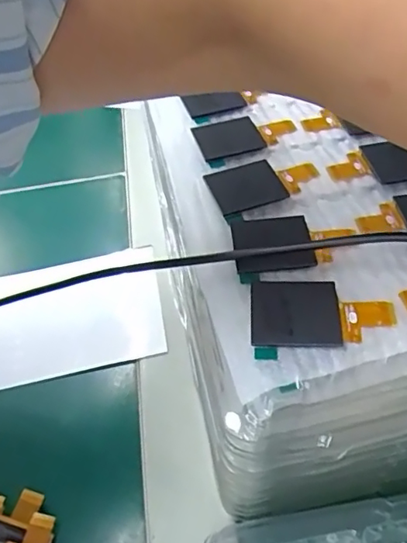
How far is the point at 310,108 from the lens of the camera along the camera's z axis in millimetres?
277

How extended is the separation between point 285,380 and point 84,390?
0.235 m

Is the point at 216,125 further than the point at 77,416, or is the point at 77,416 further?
the point at 77,416

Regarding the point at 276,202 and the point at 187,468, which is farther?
the point at 187,468

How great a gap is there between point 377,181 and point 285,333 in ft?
0.308

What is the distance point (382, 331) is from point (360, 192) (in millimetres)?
75

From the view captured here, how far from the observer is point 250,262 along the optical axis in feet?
0.678

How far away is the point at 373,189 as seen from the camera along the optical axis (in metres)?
0.235

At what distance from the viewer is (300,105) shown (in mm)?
279

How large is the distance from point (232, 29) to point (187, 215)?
11.0 cm

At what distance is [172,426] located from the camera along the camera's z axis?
10.88 inches

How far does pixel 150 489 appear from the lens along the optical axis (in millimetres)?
262

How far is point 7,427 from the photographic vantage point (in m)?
0.366

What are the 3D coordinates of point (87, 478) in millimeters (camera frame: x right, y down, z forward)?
(-76, 136, 362)

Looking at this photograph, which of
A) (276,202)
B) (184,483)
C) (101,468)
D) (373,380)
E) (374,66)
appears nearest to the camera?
(374,66)

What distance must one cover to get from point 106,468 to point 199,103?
9.74 inches

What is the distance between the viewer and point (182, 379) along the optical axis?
0.288 meters

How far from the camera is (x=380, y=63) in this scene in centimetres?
12.2

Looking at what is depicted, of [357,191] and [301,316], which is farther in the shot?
[357,191]

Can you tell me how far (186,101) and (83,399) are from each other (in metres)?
0.221

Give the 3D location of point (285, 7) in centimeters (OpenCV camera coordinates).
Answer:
(2.1, -6.7, 12.9)

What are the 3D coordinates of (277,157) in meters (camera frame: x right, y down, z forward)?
(0.036, -0.056, 0.253)

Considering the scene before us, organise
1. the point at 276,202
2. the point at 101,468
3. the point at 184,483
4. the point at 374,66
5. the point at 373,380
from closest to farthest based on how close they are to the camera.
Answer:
the point at 374,66 → the point at 373,380 → the point at 276,202 → the point at 184,483 → the point at 101,468
